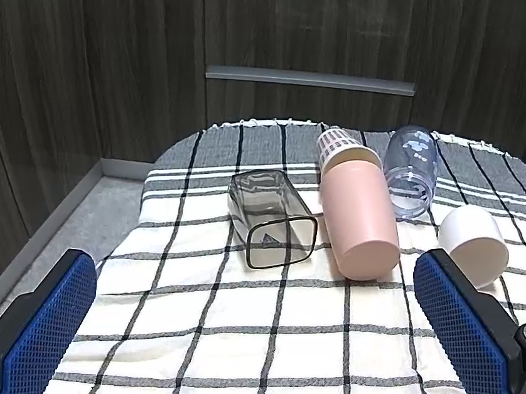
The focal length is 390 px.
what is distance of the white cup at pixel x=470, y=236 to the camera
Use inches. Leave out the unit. 11.8
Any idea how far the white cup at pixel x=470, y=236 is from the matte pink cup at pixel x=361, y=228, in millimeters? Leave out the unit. 102
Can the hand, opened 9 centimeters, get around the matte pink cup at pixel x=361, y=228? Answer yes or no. yes
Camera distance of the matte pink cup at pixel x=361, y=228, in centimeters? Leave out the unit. 32.5
